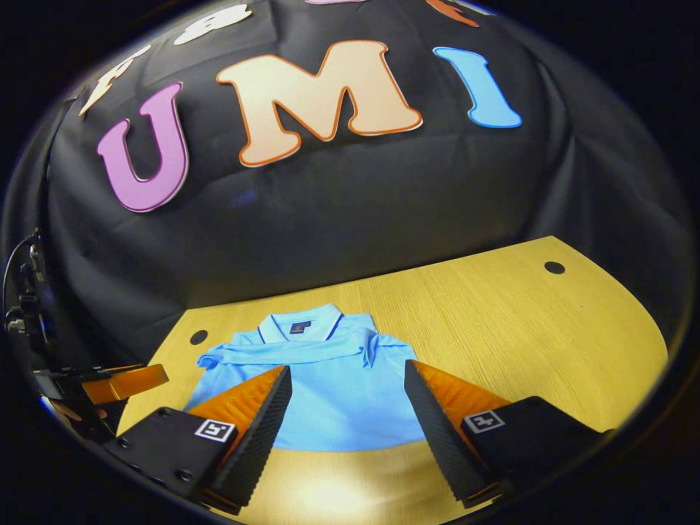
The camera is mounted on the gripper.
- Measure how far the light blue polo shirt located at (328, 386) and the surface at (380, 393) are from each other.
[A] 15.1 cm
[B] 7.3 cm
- [B]
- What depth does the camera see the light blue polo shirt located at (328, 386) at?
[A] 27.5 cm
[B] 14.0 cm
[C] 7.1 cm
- [A]
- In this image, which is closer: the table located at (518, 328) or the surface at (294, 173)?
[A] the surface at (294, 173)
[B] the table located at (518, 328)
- [B]
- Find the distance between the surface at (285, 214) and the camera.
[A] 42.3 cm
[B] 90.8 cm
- [A]
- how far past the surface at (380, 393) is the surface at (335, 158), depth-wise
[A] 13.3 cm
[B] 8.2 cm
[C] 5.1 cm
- [A]
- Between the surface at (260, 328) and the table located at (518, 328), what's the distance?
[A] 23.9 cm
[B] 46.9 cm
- [B]
